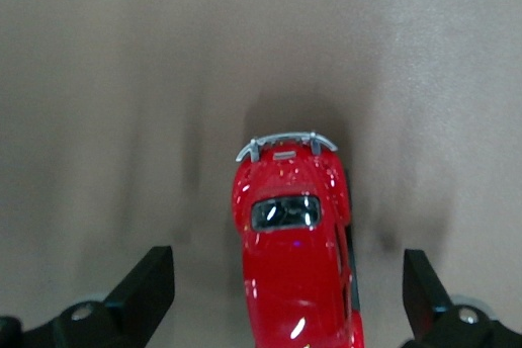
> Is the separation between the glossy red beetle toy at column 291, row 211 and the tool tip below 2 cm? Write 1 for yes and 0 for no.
0
